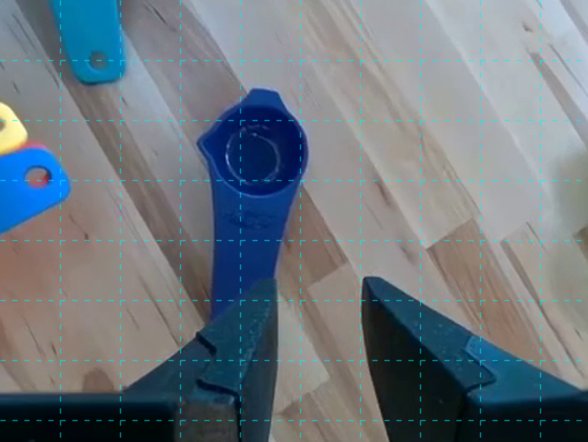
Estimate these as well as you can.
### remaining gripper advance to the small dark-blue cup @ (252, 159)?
160 mm

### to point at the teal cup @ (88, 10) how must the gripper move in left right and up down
Left: 115 mm and up: 73 mm

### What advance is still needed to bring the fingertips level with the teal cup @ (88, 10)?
176 mm

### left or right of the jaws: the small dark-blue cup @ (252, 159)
Left

